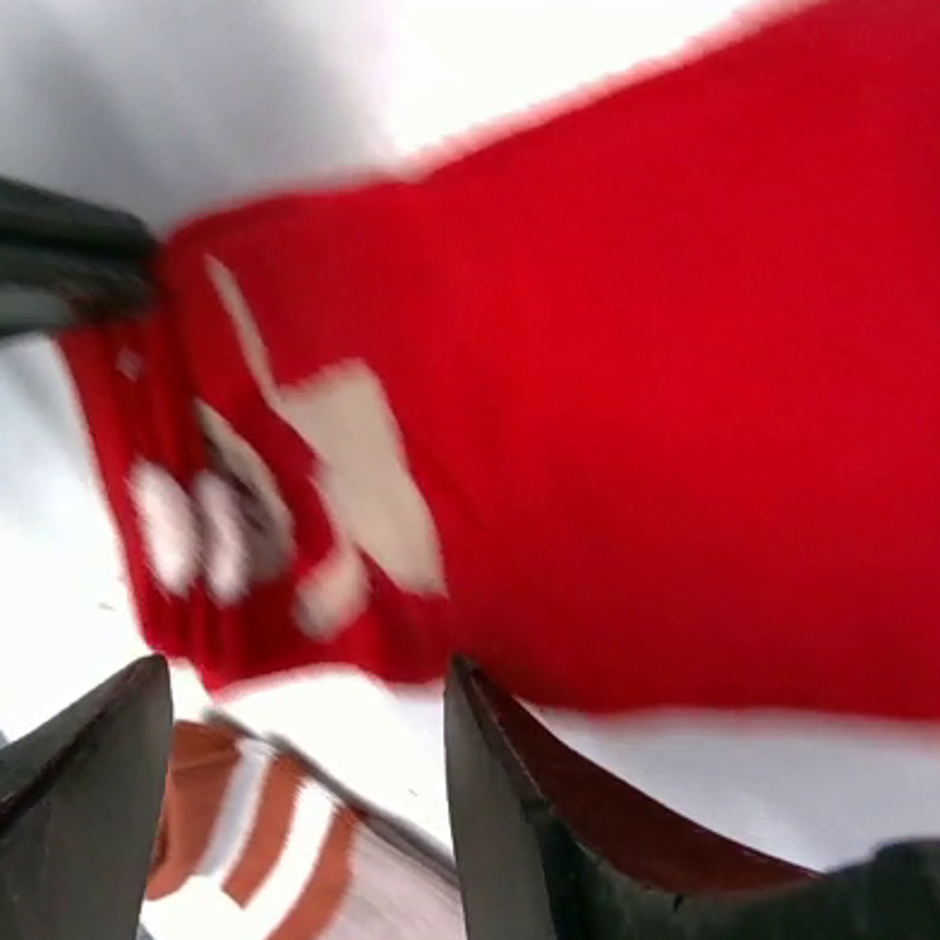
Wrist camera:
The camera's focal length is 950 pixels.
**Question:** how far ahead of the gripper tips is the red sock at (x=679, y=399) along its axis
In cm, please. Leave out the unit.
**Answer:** 1.1

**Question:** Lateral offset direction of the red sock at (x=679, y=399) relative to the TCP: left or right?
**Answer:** right

